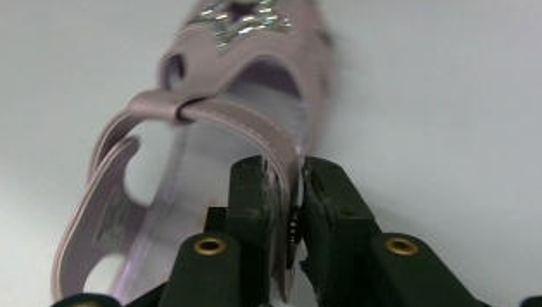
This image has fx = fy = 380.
**What is the distance between the camera and the surface at (x=506, y=159) in inches?**
6.1 inches

**What is the distance between the camera and the surface at (x=63, y=202) in inches?**
6.5 inches

**What is the distance between the camera and the surface at (x=18, y=264) in inches?**
6.0 inches

**What is the distance between the camera and the surface at (x=356, y=230) in inches?**
2.9 inches

